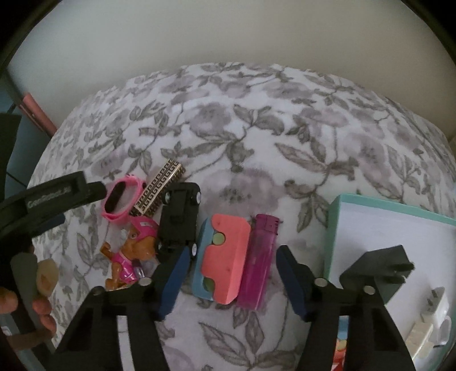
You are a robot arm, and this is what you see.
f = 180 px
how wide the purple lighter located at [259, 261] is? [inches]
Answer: 0.8 inches.
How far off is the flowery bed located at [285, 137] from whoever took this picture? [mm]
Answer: 185 millimeters.
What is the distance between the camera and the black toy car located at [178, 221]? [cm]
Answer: 14.0 centimeters.
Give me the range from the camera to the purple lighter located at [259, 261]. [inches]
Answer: 5.3 inches.
